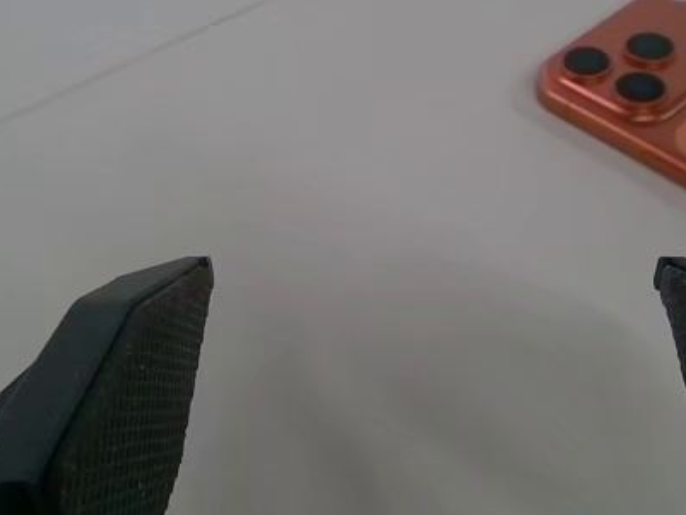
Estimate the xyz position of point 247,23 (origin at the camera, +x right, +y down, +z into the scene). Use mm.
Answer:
(-37, -91, 260)

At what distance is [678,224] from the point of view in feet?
0.562

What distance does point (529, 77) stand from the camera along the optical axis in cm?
21.7

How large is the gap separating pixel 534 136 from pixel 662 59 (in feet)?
0.148

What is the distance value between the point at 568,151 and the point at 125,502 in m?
0.162

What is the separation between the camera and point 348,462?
116 millimetres

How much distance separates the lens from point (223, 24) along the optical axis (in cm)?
26.1

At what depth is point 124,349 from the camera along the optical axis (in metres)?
0.071

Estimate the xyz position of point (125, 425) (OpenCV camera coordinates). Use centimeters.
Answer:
(-2.2, 1.7, 7.0)

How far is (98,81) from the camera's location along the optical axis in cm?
24.9

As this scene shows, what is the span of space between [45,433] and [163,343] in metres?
0.023

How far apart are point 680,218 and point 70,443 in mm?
161

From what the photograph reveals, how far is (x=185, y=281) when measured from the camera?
9.3cm

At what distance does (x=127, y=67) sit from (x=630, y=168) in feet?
0.592

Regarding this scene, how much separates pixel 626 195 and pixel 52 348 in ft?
0.512

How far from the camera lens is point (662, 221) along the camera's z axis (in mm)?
173

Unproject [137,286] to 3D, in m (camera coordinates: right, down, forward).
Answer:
(-0.025, 0.004, 0.086)

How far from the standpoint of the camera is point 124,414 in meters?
0.070
